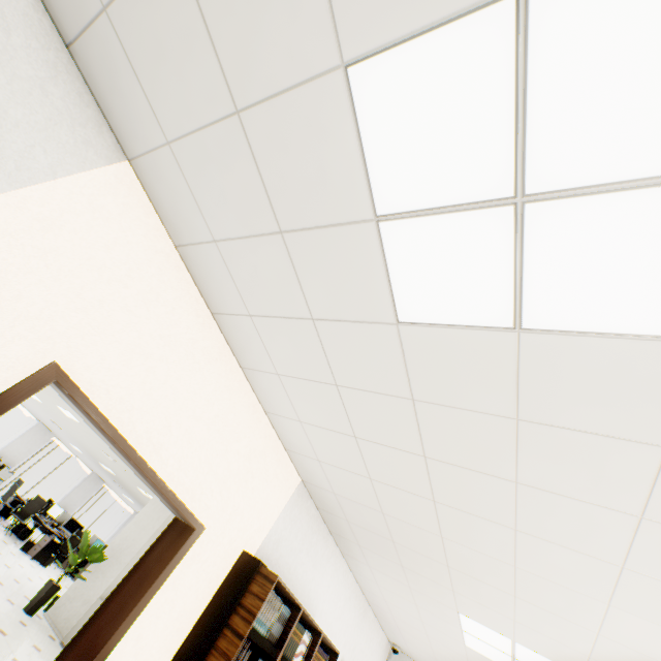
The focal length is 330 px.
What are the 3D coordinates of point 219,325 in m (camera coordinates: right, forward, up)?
(-0.80, 2.38, 0.03)

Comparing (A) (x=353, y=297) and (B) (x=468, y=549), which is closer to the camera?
(A) (x=353, y=297)

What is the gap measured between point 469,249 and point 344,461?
2015mm

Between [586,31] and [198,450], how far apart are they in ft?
8.79

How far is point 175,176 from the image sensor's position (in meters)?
1.72

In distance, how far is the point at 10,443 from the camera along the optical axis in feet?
49.5

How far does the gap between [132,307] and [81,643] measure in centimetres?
198

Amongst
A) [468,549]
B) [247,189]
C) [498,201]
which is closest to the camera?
[498,201]

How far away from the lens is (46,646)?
5914 mm

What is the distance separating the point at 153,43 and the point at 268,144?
62 cm

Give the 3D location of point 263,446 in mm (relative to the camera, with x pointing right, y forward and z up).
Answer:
(-579, 2875, -1011)

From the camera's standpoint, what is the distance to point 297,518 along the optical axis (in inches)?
132

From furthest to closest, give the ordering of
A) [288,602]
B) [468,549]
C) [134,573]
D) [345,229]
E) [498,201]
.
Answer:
[288,602] → [468,549] → [134,573] → [345,229] → [498,201]

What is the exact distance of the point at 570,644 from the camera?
2564mm

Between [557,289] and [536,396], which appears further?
[536,396]

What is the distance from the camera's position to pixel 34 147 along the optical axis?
1.51 m

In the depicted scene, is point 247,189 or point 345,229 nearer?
point 345,229

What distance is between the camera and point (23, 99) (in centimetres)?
147

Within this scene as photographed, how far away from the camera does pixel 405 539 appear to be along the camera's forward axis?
2.95m

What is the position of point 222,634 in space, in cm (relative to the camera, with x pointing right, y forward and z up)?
(-75, 231, -212)

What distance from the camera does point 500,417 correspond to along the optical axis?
158 cm

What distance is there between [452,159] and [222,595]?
125 inches

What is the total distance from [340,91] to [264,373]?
183 cm
